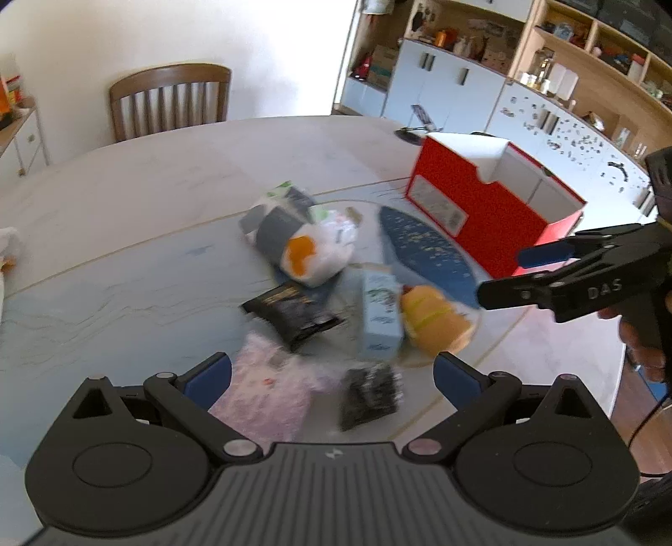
Guess how far the spot at pixel [98, 161] is from the lens.
1) 38 centimetres 2) 68 centimetres
Answer: 1
How much distance lies between the spot at pixel [153, 319] and the spot at pixel [100, 129], point to point?
1) 66 centimetres 2) 99 centimetres
Answer: 2
Depth order question: does the spot at pixel [187, 386] come after the spot at pixel [153, 319] going away from the camera?
1) Yes 2) No
Answer: 2
State how much farther from the camera the spot at pixel [313, 102] is than the spot at pixel [130, 69].
1) 48 centimetres 2) 33 centimetres
Answer: 1
The spot at pixel [163, 308] — depth?
1) 12 centimetres 2) 25 centimetres
Answer: 2
